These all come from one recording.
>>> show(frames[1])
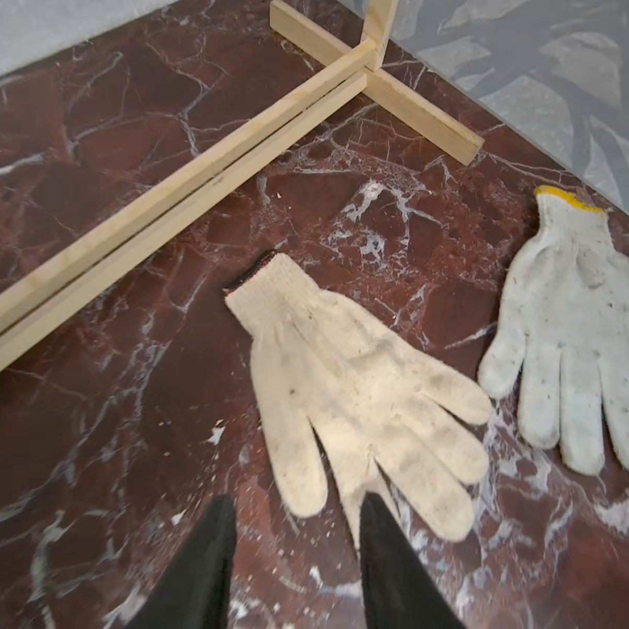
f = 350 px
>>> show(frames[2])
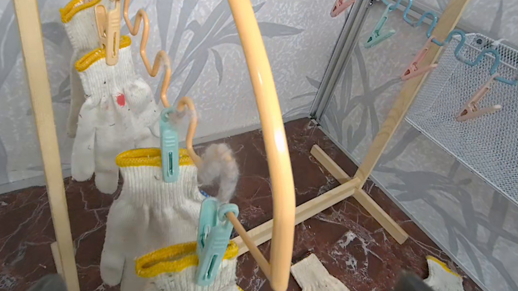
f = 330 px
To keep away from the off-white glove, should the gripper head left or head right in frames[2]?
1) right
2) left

1

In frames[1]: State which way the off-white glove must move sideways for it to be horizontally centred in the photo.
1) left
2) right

1

